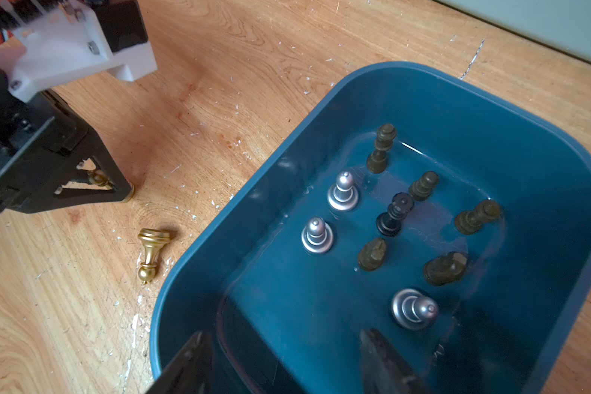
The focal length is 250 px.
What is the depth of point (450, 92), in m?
0.172
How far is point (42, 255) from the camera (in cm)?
24.3
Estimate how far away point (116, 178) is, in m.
0.212
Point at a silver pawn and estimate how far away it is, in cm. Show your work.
Position in the image: (342, 192)
Endpoints: (327, 197), (356, 187)
Apparent span = √((356 - 327)² + (197 - 187)²) = 31 px
Physical span ≈ 2.4 cm
Depth = focal length · physical span / apparent span = 250 · 2.4 / 31 = 19.4 cm
